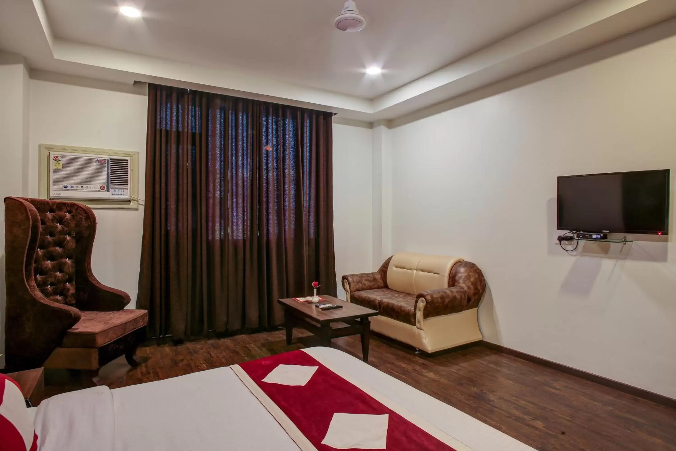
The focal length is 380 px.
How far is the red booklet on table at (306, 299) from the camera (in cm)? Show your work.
Endpoints: (293, 299), (323, 298)
Real size ≈ 30.5 cm
Size in the image = √((323 − 293)² + (299 − 298)²) = 30 px
Distance from the camera = focal length × real size / size in the image = 380 × 30.5 / 30 = 386.3 cm
